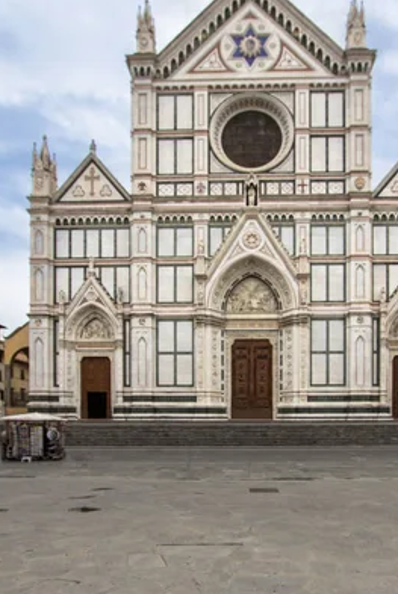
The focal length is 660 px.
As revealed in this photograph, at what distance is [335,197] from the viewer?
32.8 m

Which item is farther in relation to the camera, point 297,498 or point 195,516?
point 297,498

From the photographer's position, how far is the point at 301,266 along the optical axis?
32.7 meters

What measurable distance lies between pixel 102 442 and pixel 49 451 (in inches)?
214

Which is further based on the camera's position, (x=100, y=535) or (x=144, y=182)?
(x=144, y=182)

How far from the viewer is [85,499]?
12010 mm

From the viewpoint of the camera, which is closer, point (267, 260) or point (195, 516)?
point (195, 516)

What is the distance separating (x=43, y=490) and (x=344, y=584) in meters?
8.32

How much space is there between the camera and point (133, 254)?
33.3 m

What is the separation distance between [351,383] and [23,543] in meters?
25.4

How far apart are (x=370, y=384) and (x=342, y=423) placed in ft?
20.9

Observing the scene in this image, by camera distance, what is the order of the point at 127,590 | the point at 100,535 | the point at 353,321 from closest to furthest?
the point at 127,590
the point at 100,535
the point at 353,321

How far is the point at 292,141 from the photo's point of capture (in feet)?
110

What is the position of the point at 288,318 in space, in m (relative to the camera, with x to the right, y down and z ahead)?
(4.51, 1.06, 32.88)

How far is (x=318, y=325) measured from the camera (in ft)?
107

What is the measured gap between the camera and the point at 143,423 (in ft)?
87.7

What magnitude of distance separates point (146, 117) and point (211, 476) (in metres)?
23.3

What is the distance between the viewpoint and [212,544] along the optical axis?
8.06 m

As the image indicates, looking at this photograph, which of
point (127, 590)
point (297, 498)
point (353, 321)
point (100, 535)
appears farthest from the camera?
point (353, 321)

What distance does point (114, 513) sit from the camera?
34.3 ft

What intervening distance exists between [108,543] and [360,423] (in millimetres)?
19592

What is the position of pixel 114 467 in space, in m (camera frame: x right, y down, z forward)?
(-2.26, 4.57, 17.71)

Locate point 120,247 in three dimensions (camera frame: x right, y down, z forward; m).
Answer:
(-4.03, -2.58, 33.96)
